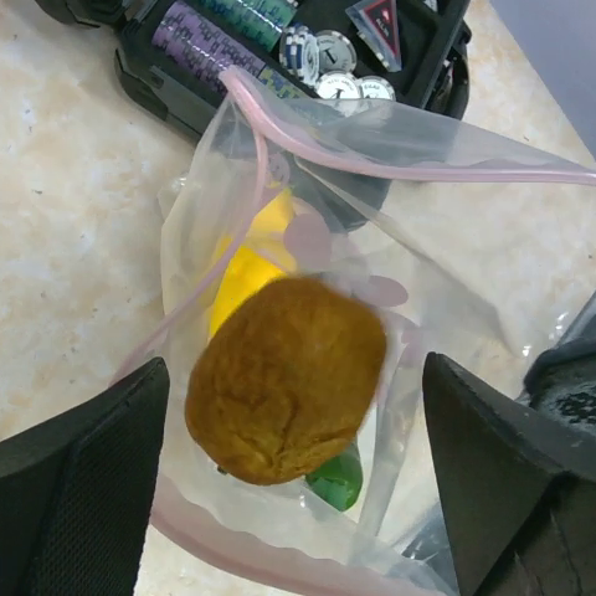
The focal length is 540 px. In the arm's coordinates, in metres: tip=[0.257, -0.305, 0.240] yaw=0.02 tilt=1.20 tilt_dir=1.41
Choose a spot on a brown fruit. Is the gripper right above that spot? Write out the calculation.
Brown fruit: pixel (288, 366)
Where the gripper would land: (299, 367)
Offset right in the picture ≈ -0.009 m
Offset up in the picture ≈ -0.003 m
Picture right, in the arm's axes = (cos(yaw), sin(yaw)) = (cos(0.02), sin(0.02)) = (1.000, 0.020)
Picture up, in the arm's axes = (-sin(yaw), cos(yaw)) = (-0.020, 1.000)
Move = offset right × picture right + offset up × picture up = -0.009 × (1.000, 0.020) + (-0.003) × (-0.020, 1.000) = (-0.009, -0.003) m
Goal = tip + move = (0.257, -0.305) + (-0.009, -0.003) = (0.248, -0.308) m
Distance to move = √((-0.009)² + (-0.003)²) = 0.009 m
Lined up (within 0.02 m)? 0.009 < 0.02, so yes
